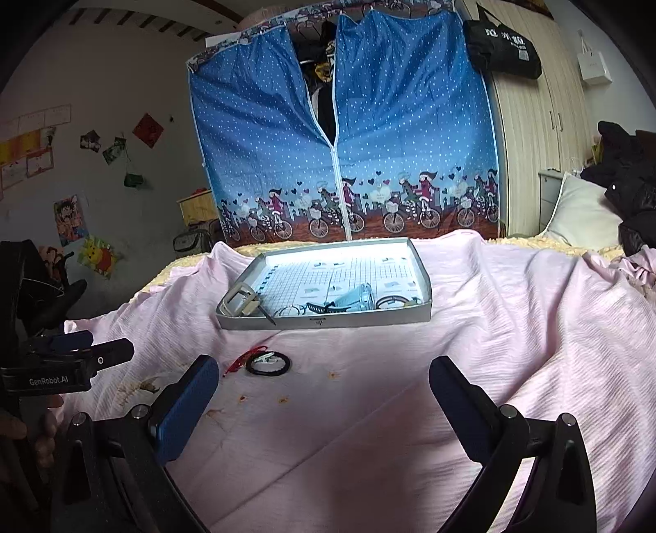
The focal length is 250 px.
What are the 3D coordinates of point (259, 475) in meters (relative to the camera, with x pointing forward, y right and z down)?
(0.159, -0.053, 0.155)

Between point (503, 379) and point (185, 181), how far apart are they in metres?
2.965

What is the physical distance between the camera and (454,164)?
0.902 m

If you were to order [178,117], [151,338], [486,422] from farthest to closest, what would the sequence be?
[178,117] → [151,338] → [486,422]

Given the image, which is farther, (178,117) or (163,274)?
(178,117)

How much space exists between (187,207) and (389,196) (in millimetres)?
1399

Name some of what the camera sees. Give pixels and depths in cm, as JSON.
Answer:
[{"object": "beige buckle", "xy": [240, 304], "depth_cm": 43.5}]

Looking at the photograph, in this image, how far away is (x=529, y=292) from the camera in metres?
0.296

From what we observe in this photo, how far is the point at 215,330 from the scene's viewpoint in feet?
1.262

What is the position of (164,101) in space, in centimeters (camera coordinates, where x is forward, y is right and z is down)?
(181.6, -178.9, -206.7)

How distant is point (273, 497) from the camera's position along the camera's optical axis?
0.463 ft

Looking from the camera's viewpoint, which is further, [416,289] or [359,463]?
[416,289]

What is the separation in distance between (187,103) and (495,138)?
9.693ft

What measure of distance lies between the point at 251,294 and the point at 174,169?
8.508ft

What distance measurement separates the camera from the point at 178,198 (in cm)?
223.7

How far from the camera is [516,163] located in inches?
33.38

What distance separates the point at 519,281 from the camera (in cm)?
33.7

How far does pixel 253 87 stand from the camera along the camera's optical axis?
93.7 cm
